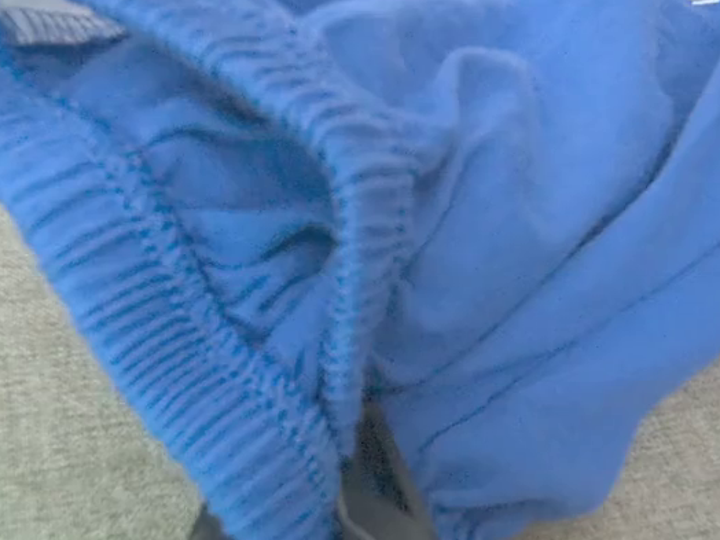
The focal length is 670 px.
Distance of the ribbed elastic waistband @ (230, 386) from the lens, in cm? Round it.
8
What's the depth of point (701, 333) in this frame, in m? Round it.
0.13
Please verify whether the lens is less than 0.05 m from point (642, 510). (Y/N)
N.
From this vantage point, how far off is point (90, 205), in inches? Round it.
3
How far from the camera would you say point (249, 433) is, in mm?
75
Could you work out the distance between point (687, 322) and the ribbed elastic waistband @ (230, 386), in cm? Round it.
9
